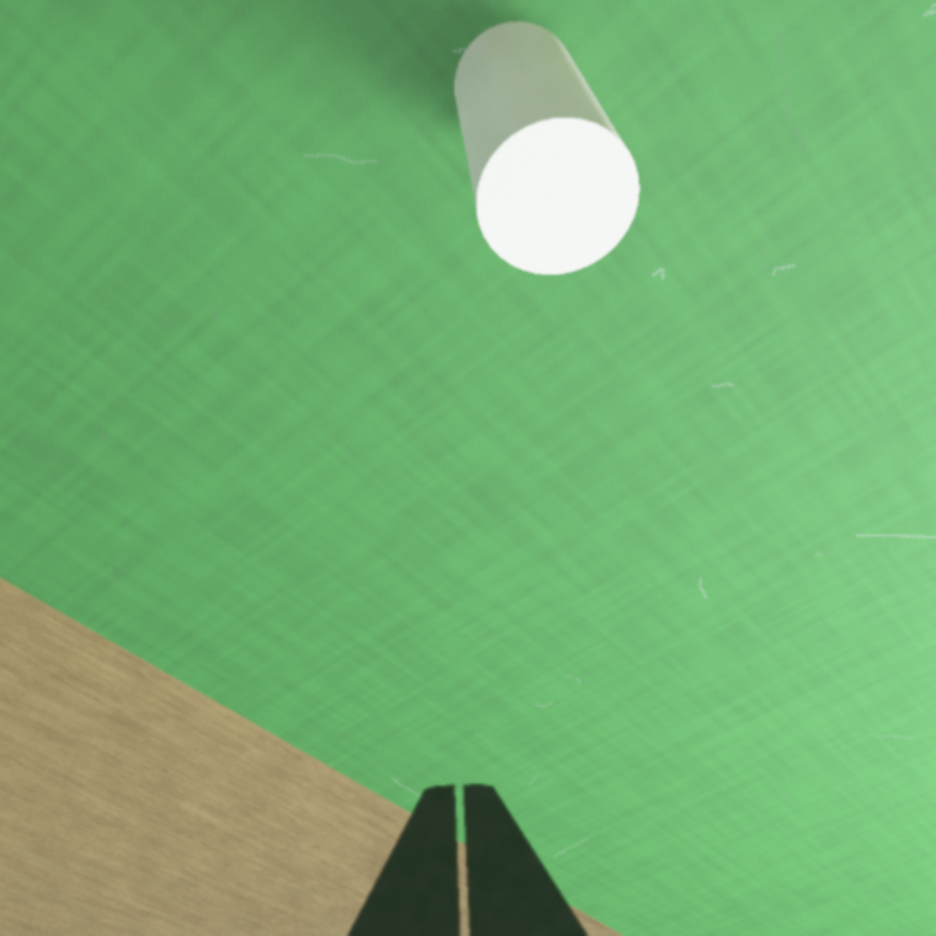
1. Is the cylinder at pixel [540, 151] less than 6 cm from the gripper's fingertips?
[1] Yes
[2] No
2
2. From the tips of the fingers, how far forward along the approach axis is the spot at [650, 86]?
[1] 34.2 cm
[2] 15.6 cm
2
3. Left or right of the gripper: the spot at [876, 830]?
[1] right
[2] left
1
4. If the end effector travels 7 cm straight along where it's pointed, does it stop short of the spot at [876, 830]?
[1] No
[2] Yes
2
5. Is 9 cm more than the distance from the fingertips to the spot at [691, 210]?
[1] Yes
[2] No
2
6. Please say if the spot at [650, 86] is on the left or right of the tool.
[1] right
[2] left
1
